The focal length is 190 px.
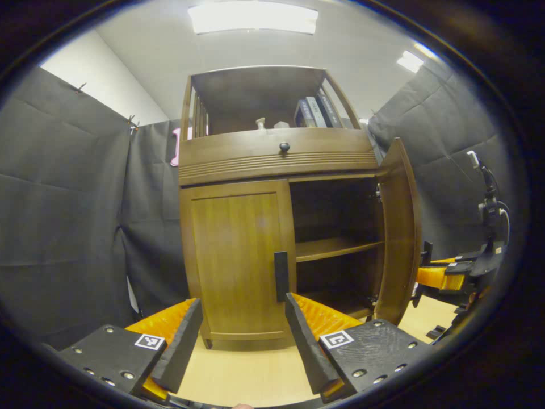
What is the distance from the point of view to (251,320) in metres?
0.349

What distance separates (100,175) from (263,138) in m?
0.950

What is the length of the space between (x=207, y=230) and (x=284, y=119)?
2.372ft

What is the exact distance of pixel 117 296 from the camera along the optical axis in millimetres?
580

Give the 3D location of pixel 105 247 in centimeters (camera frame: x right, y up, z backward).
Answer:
(-83.8, -25.4, -60.8)

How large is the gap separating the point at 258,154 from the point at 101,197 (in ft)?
2.985

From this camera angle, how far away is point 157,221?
759mm

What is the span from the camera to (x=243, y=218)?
14.47 inches

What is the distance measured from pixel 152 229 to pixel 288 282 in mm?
738

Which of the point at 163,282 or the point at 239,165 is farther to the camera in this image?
the point at 163,282

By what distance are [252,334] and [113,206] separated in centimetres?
94.0

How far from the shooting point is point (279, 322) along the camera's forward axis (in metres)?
0.357

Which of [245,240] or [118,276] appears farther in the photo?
[118,276]

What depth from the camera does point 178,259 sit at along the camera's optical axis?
0.767m

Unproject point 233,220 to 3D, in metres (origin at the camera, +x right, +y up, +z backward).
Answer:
(-0.080, -0.038, -0.366)

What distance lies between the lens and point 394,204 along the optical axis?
445 mm

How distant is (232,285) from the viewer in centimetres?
35.3

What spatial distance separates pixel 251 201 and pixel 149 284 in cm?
83.0

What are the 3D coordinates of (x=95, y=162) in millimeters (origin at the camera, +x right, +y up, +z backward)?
(-952, 278, -616)

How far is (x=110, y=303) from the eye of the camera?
51.7 cm
